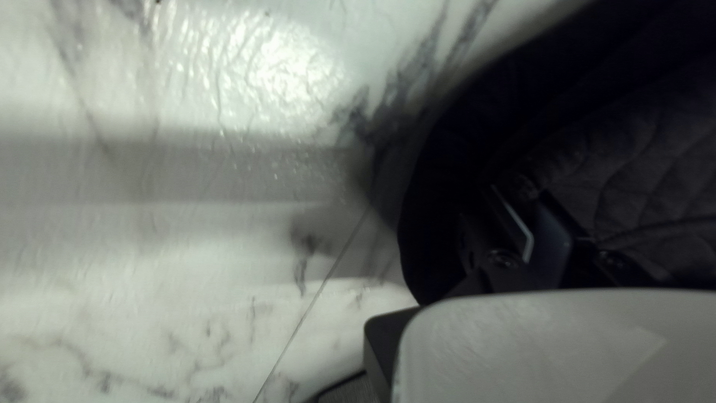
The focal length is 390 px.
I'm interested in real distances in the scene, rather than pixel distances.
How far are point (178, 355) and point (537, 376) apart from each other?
0.871ft

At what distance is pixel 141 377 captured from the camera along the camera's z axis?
0.275 m

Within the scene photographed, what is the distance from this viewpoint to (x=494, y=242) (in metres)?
0.125

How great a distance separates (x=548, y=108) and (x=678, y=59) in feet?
0.191

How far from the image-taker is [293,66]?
0.474ft

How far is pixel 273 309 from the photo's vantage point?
0.898ft

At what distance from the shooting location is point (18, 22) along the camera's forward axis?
10.5 centimetres

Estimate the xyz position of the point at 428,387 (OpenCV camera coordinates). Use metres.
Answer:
(0.014, 0.030, 0.065)

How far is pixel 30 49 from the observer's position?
11.0cm

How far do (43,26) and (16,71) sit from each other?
0.017m

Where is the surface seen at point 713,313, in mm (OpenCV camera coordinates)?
(70, 21, 74)

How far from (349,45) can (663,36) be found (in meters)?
0.134

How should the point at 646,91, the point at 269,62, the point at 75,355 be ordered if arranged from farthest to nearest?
the point at 75,355 > the point at 646,91 > the point at 269,62

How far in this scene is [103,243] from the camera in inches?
6.82

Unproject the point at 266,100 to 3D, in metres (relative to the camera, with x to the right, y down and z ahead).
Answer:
(-0.031, -0.040, 0.151)

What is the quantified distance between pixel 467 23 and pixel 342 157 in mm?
78

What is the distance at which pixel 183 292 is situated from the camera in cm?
22.1

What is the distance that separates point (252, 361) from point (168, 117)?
0.246 metres

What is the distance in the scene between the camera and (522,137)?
0.546 ft

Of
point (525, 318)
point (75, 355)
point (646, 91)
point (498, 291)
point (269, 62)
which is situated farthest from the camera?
point (75, 355)

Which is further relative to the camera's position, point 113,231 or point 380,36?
point 113,231

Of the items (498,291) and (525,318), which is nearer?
(525,318)
